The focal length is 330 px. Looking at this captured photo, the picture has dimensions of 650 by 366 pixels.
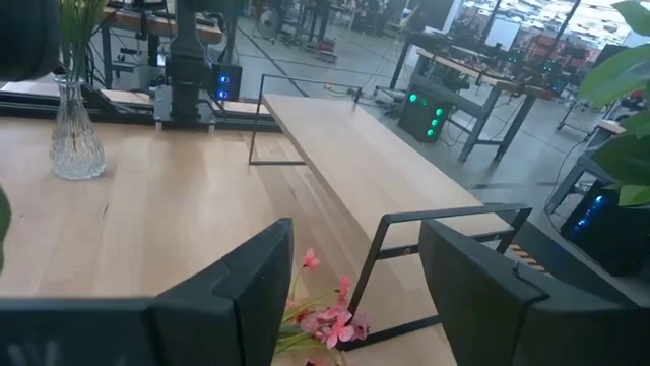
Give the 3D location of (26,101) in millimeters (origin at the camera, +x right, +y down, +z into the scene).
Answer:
(-569, -151, 625)

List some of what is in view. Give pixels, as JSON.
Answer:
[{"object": "clear vase", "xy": [77, 132]}]

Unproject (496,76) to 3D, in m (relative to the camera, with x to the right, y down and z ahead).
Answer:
(1.750, -1.055, 3.339)

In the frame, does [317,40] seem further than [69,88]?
Yes

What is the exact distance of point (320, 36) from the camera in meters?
4.757

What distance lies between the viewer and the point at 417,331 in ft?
1.355

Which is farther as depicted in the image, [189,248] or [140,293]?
[189,248]

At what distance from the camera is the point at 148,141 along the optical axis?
0.645m

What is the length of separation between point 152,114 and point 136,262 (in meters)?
0.410

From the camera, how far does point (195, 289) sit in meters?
0.063

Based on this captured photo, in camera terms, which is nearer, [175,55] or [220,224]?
[220,224]

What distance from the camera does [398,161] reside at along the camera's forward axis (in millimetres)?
481

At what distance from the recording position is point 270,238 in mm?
88

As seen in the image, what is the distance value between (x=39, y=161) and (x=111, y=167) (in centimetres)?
9.8

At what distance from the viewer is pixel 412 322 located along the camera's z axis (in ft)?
1.388

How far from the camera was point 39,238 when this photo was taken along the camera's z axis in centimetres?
39.2

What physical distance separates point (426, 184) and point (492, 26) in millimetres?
4169

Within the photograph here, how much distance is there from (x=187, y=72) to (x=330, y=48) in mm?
4478
